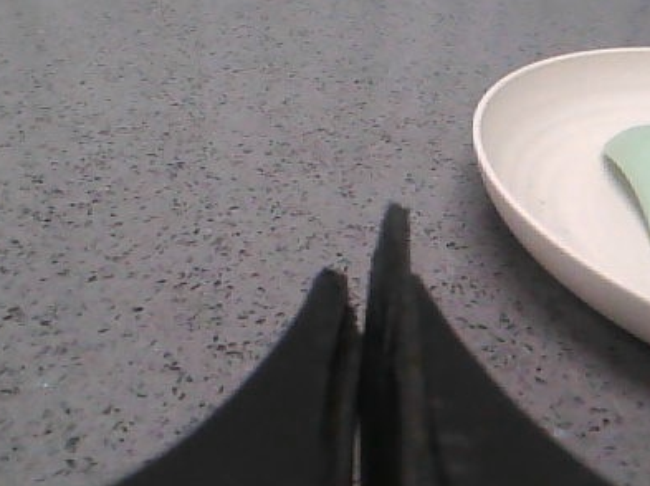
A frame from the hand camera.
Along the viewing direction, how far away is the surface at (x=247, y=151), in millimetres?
Approx. 327 millimetres.
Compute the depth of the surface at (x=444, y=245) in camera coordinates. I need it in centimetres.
Approx. 27.4 centimetres.
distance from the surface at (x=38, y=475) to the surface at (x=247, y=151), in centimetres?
Approx. 16.3 centimetres.
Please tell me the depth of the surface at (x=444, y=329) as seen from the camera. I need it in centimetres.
Approx. 10.2 centimetres.
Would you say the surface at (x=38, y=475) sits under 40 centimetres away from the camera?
Yes.
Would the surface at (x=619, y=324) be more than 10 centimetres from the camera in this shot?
Yes.
